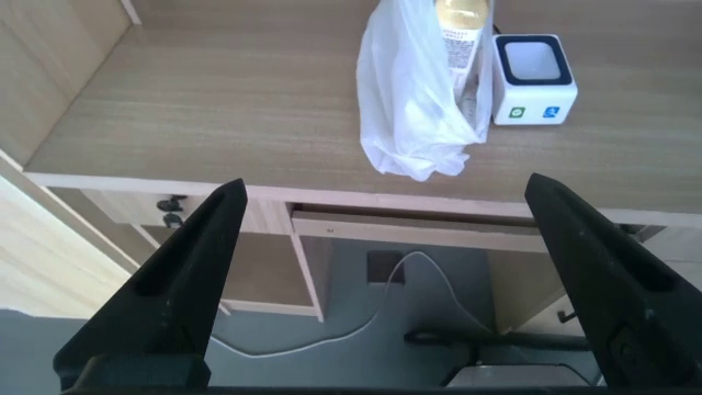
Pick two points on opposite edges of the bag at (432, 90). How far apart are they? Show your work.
True size ≈ 16.0 cm
Edges: (358, 90), (491, 90)
Size in the image = 491 - 358 = 133 px
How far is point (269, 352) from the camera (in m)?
0.967
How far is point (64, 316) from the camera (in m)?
1.061
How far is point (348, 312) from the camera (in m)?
1.026
